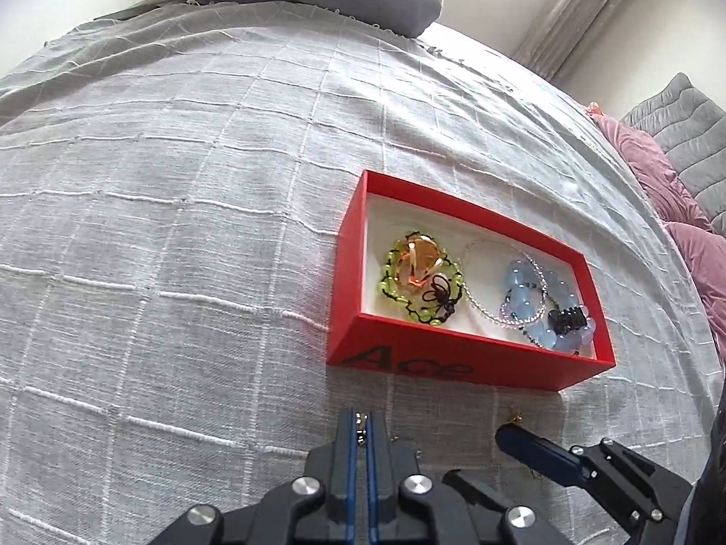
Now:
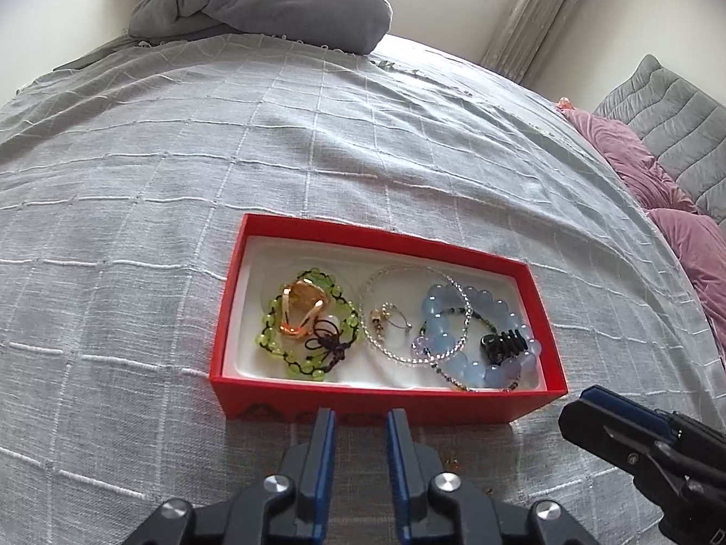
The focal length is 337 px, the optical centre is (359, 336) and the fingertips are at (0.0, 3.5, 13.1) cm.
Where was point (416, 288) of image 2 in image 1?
[500, 261]
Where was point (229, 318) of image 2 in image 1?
[362, 262]
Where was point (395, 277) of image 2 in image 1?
[484, 249]
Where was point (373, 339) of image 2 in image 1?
[473, 299]
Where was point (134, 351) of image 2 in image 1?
[226, 290]
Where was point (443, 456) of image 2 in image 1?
[510, 413]
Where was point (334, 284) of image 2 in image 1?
[438, 246]
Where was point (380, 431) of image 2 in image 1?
[465, 386]
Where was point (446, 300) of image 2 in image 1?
[524, 274]
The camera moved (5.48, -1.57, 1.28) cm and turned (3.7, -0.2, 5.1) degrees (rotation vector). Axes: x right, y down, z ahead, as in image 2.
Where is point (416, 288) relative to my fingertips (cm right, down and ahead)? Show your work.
Match in image 1: (500, 261)
Lens distortion: too large to triangulate
Depth by eye ≈ 18.5 cm
Right of the camera = (x − centre x) × depth / focal length = (416 − 359) × 18.5 / 337 = 3.1 cm
Down from the camera = (y − centre y) × depth / focal length = (288 − 336) × 18.5 / 337 = -2.6 cm
From the fingertips = (right, down, depth) − fingertips = (3.1, -2.6, 18.5) − (0.0, 3.5, 13.1) = (3.1, -6.1, 5.4) cm
Between the fingers? no
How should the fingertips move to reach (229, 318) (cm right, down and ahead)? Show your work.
Match in image 1: (362, 262)
Lens distortion: small
Without the rotation = (362, 262) rotated by (-3.7, 0.2, -5.1) degrees = (358, 284)
Disparity in x = 358 − 229 = 129 px
Pixels from centre = 358 − 359 = -1 px
Depth = (focal length × move right − pixels from centre × move ahead) / disparity = (337 × 5.48 − (-1) × 1.28) / 129 = (1846.76 − (-1.28)) / 129 = 1848.04 / 129 = 14.3 cm
Right of the camera ≈ -5.9 cm
Down from the camera ≈ -0.8 cm
From the fingertips = (right, down, depth) − fingertips = (-5.9, -0.8, 14.3) − (0.0, 3.5, 13.1) = (-5.9, -4.3, 1.2) cm
Between the fingers? no
